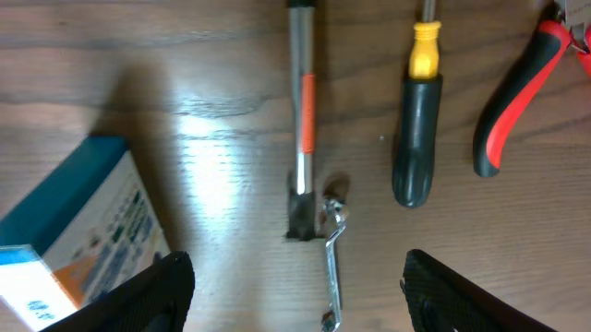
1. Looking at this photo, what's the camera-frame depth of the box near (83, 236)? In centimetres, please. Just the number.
11.9
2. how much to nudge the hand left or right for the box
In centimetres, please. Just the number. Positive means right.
-8.4
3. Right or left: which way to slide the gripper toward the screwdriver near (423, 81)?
right
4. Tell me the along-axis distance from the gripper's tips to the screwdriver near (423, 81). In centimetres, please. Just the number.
6.9
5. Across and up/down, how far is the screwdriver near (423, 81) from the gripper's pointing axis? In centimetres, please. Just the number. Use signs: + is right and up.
(5.9, 4.9)
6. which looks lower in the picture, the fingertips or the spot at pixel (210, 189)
the fingertips
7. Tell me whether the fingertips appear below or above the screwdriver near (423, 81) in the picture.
below
